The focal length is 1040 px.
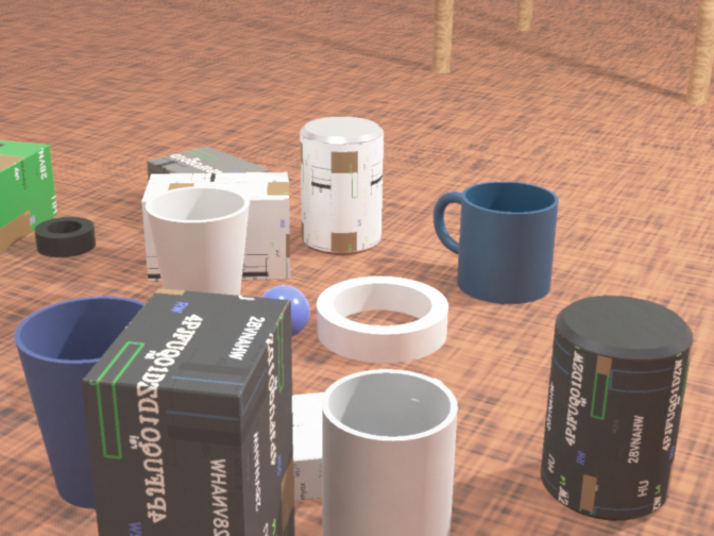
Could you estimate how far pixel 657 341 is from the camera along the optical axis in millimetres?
554

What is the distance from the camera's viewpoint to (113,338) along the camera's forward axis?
620mm

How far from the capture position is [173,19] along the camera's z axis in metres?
1.977

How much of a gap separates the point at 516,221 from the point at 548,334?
9.2 centimetres

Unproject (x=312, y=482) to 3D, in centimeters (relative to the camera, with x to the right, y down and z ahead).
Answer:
(-2.6, 12.4, 60.0)

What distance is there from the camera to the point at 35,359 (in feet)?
1.794

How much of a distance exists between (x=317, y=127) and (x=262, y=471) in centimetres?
51.6

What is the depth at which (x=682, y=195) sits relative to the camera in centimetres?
109.2

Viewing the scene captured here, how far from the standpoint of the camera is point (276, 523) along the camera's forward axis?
1.604 feet

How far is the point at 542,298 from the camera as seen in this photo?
0.859 metres

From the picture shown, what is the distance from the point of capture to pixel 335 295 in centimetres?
80.4

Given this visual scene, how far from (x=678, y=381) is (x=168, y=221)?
37.9cm

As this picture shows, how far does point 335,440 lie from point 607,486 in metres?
0.168

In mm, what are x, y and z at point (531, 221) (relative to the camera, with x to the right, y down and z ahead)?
(138, -36, 820)

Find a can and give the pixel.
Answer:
(614, 405)

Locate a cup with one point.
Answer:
(200, 241)

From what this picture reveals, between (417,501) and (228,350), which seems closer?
(228,350)

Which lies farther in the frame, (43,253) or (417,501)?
(43,253)
